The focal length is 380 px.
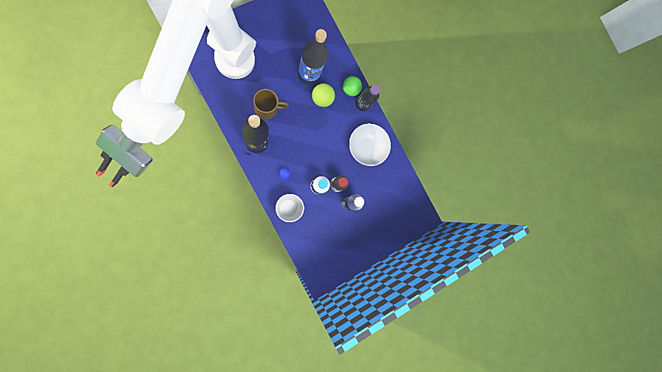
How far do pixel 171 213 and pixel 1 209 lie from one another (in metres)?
0.74

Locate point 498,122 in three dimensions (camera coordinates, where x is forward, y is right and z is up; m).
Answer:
(2.213, 0.982, 0.375)

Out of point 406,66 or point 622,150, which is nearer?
point 406,66

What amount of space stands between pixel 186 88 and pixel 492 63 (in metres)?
1.74

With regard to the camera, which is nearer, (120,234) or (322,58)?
(322,58)

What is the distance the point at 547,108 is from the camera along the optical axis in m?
2.28

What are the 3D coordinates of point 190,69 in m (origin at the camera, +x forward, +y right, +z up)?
(1.253, -0.465, 0.387)

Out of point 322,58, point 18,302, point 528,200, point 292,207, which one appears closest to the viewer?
point 322,58

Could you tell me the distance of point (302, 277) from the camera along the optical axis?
1267 millimetres

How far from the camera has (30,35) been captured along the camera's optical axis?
1.81 m

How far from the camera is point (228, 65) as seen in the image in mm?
1237

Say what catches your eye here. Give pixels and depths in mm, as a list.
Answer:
- cup (289,207): 1272 mm
- bottle (368,97): 1224 mm

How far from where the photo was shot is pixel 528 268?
217.9 cm

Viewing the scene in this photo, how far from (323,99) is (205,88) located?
1.305 ft

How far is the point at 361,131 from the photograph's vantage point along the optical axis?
4.325 feet

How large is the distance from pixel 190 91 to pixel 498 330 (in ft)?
6.93

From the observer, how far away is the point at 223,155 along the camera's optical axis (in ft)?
6.33

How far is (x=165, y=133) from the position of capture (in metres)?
0.85
